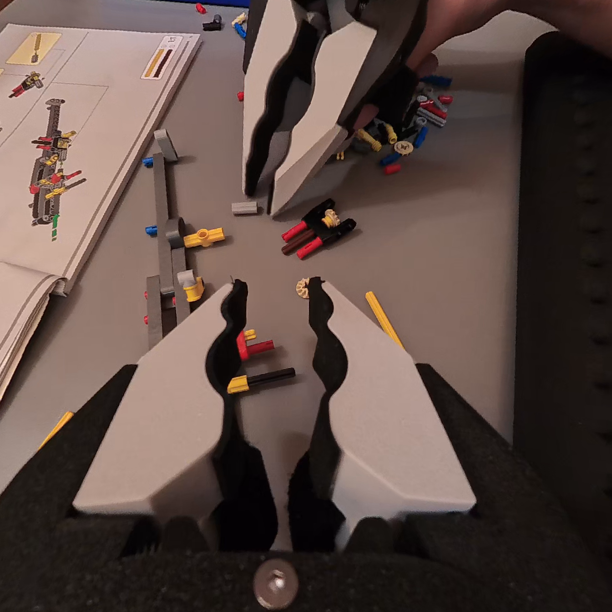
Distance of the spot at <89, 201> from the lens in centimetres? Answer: ~23.7 cm
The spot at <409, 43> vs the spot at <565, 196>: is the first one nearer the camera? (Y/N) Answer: Y
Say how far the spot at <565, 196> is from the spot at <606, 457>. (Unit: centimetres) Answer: ~14.1 cm
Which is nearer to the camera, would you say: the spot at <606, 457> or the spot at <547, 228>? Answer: the spot at <606, 457>
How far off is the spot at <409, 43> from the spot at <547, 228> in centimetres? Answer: ~11.9 cm
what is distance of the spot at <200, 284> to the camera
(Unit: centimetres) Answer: ~19.9 cm
